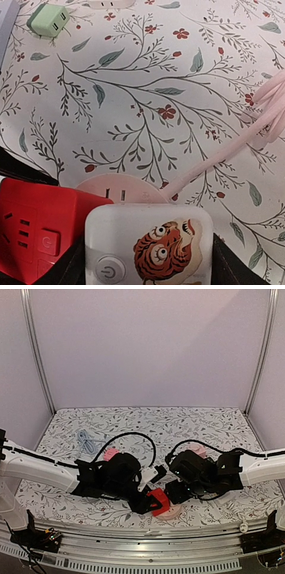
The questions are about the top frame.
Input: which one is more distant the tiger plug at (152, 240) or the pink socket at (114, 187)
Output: the pink socket
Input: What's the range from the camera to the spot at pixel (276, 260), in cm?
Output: 15.3 centimeters
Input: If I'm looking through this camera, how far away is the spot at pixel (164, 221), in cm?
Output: 7.6 centimeters
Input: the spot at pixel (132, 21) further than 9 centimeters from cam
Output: yes
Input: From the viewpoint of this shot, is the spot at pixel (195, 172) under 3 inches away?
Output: no
